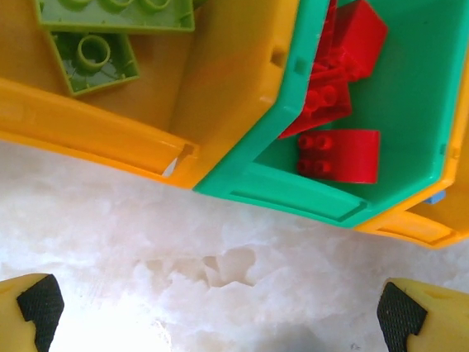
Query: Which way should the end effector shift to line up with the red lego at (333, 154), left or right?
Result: Right for the red lego at (333, 154).
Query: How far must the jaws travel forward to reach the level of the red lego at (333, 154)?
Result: The red lego at (333, 154) is 11.9 cm ahead.
